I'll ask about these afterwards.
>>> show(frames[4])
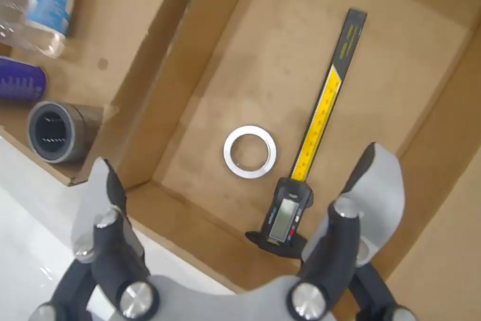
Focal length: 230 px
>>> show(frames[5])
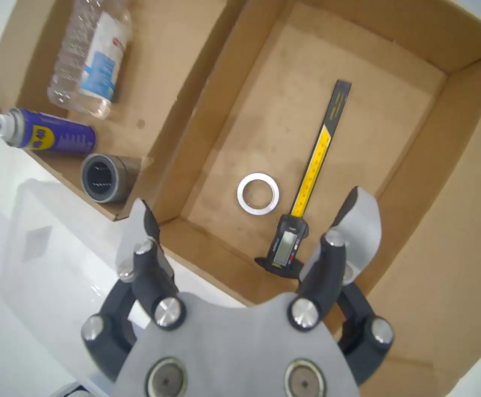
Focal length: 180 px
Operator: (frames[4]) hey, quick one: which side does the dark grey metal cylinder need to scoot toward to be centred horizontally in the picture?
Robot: right
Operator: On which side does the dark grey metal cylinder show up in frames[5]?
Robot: left
